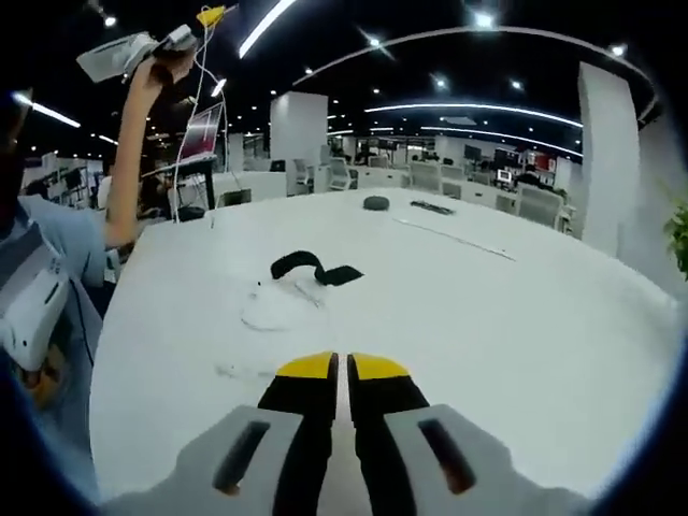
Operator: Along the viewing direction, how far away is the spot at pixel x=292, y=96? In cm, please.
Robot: The camera is 379.6 centimetres from the spot at pixel x=292, y=96.
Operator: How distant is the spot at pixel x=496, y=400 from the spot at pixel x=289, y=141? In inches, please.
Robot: ~189.2 inches
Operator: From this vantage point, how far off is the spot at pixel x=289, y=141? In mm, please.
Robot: Looks like 4085 millimetres.
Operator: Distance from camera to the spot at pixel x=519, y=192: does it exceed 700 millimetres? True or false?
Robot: true
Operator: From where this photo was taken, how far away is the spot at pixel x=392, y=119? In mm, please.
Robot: 4826 millimetres from the camera.
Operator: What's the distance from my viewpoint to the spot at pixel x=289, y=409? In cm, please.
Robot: I'd estimate 6.4 centimetres.
